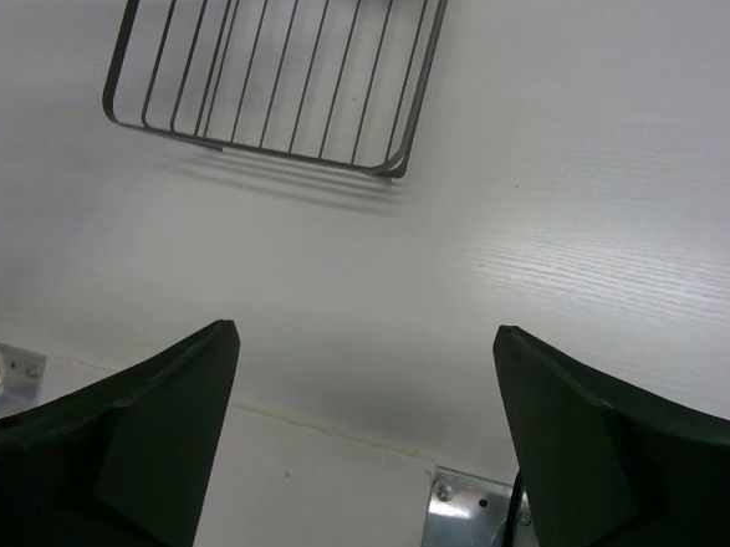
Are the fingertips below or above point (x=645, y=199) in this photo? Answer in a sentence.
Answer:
In the photo, the fingertips are below point (x=645, y=199).
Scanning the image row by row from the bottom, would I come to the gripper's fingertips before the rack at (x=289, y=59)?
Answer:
Yes.
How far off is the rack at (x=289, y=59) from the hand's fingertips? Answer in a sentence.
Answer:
Distance from the claw tips to the rack is estimated at 39.0 cm.
